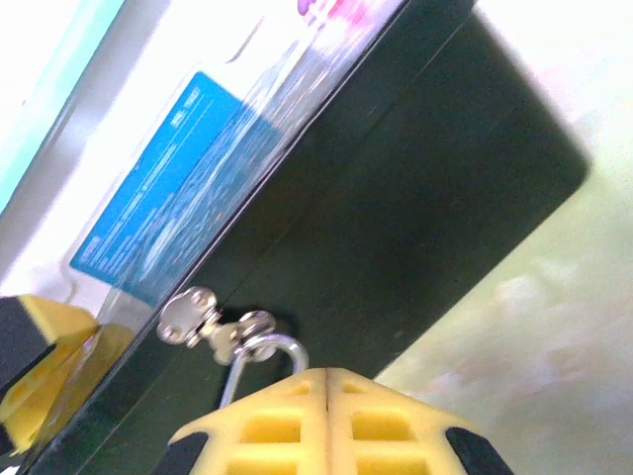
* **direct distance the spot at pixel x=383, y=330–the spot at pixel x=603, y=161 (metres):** 0.09
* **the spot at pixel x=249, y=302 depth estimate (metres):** 0.12
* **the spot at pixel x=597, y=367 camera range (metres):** 0.10
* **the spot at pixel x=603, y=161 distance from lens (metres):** 0.13
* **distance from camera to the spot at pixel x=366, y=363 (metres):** 0.15
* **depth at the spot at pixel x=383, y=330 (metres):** 0.14
